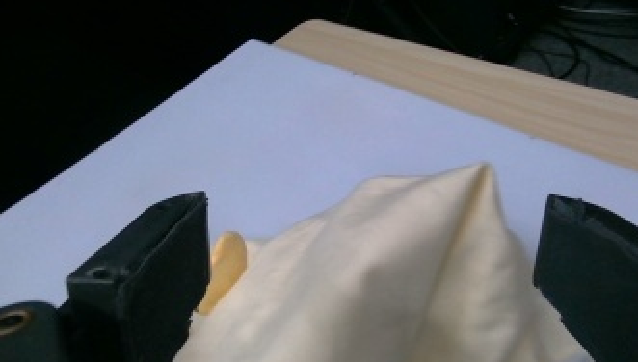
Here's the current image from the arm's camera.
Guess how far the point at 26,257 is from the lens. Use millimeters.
407 millimeters
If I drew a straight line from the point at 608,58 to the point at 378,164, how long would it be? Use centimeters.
139.0 centimeters
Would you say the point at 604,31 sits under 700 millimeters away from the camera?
No
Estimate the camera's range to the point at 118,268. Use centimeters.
6.3 centimeters
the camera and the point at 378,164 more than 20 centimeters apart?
Yes
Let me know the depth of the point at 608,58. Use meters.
1.339 meters
